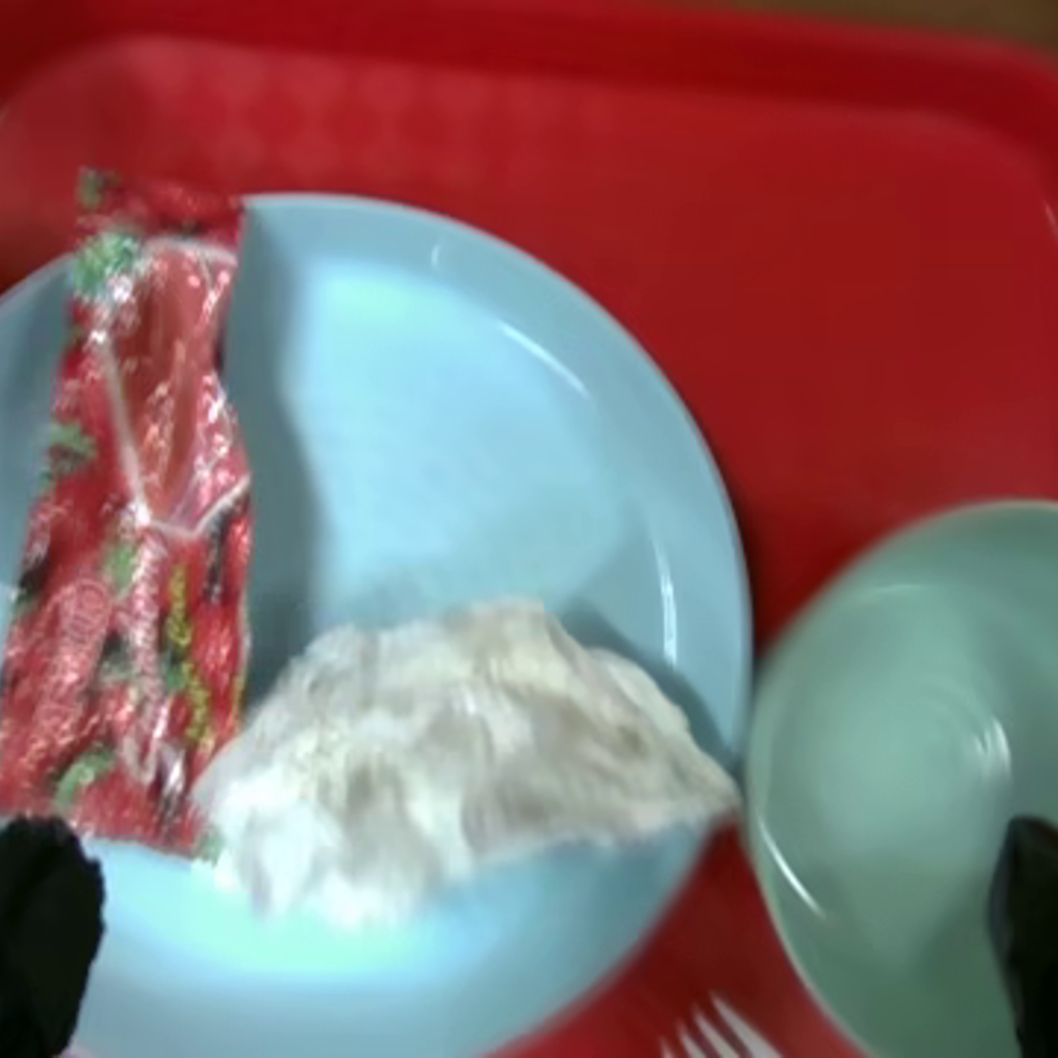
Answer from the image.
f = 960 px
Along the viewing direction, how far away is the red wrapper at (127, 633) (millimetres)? It's roughly 198 millimetres from the lens.
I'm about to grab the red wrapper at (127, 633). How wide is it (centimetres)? My estimate is 4.3 centimetres.
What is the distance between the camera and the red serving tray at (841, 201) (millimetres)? Depth: 245 millimetres.
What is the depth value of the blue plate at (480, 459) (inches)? Estimated at 8.7 inches.
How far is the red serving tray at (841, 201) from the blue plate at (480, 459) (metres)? 0.117 metres
